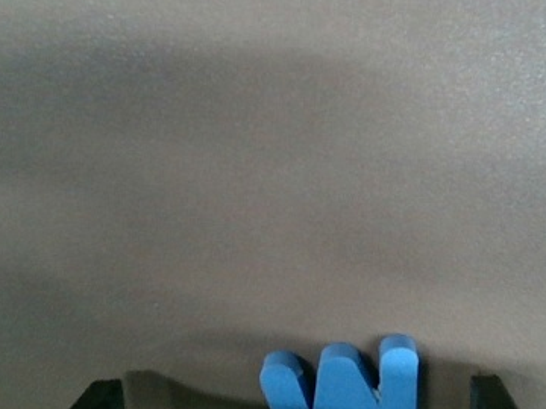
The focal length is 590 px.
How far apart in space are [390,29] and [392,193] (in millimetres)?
39

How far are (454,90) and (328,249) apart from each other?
49mm

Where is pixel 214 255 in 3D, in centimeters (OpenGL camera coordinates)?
(-1.4, -1.3, -15.1)

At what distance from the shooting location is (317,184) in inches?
5.63

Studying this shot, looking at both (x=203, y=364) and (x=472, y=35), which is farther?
(x=203, y=364)

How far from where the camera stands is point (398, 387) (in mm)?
142

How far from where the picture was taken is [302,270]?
5.82 inches

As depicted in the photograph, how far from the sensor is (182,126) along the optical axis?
14.5 centimetres

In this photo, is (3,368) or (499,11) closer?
(499,11)

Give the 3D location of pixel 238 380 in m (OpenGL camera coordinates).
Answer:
(-0.008, -0.046, -0.156)

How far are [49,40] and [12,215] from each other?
0.149 ft

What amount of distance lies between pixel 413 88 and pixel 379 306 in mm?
55

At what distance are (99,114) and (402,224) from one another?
3.11 inches

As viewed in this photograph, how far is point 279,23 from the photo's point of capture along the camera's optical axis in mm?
137

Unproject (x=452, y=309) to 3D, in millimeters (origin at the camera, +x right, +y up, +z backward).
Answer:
(45, -26, -144)

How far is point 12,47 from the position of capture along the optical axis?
14.8 cm

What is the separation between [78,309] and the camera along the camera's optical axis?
15.9 cm

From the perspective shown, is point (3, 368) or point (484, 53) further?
point (3, 368)

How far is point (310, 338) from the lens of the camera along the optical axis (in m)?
0.151

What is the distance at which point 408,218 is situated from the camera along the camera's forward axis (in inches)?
5.56

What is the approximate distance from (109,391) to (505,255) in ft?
0.333
